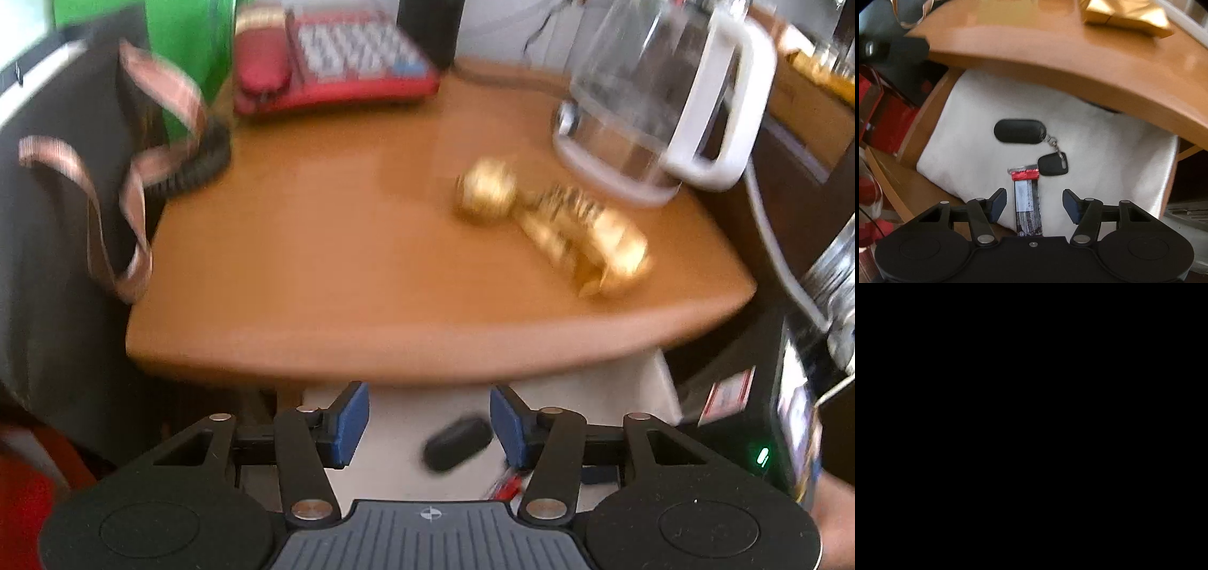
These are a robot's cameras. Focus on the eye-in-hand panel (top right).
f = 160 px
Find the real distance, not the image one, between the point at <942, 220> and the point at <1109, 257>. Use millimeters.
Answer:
72 millimeters
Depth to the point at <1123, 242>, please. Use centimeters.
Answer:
4.8 centimeters
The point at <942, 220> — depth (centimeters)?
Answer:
6.4 centimeters
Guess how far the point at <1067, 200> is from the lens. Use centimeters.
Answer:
11.5 centimeters
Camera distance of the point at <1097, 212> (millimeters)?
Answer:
78 millimeters
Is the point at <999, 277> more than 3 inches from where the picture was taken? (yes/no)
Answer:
no
